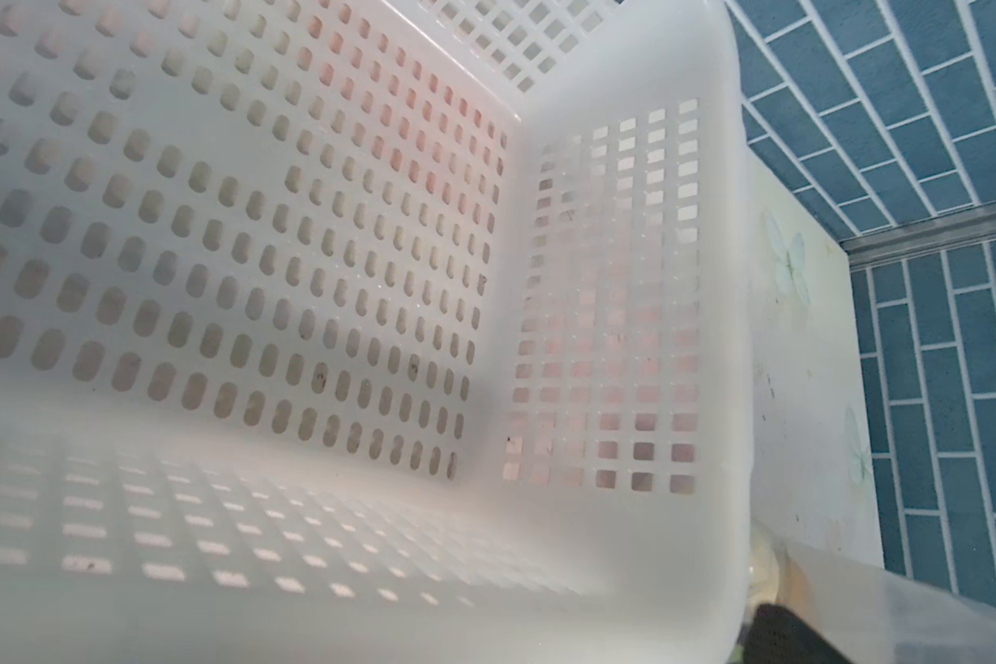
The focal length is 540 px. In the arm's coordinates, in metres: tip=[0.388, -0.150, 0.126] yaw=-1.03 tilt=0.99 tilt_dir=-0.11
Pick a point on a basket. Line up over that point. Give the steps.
Basket: at (239, 327)
Going straight down, the gripper lands at: (236, 562)
Error right in the image ~ -0.007 m
Error up in the image ~ 0.070 m
Image right, in the arm's axes = (cos(yaw), sin(yaw)) = (cos(-1.03), sin(-1.03)) = (0.515, -0.857)
Image up, in the arm's axes = (-sin(yaw), cos(yaw)) = (0.857, 0.515)
Move = error right * image right + error up * image up = -0.007 * (0.515, -0.857) + 0.070 * (0.857, 0.515) = (0.056, 0.042) m
New position = tip + move = (0.388, -0.150) + (0.056, 0.042) = (0.444, -0.108) m
Length of the move = sqrt(0.056**2 + 0.042**2) = 0.070 m
Lined up before moving (within 0.02 m)? 0.070 >= 0.02, so no
